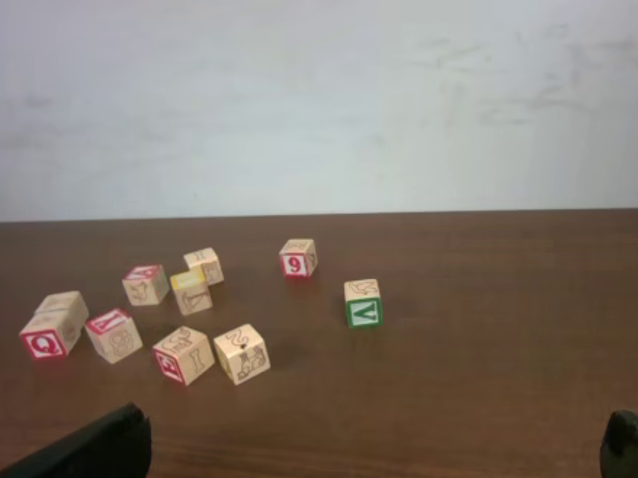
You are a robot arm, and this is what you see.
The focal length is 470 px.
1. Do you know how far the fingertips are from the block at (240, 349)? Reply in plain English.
The block at (240, 349) is located 28.0 centimeters from the end effector's fingertips.
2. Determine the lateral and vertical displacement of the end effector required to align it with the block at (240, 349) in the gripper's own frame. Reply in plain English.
The in-plane displacement from the gripper axis to the block at (240, 349) amounts to 10.2 centimeters left and 13.7 centimeters down.
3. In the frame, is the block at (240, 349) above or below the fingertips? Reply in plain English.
In the frame, the block at (240, 349) is above the fingertips.
